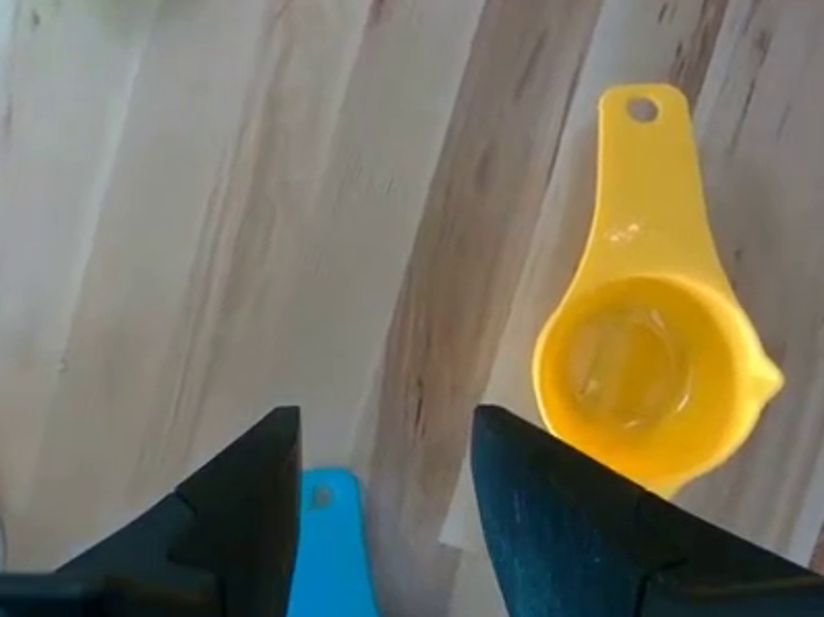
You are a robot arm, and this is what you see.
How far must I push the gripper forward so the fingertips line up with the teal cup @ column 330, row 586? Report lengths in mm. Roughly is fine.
110 millimetres
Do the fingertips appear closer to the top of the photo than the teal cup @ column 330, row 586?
yes
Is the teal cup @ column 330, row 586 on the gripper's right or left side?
left
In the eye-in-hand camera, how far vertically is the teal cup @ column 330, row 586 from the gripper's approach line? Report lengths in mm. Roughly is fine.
down: 127 millimetres
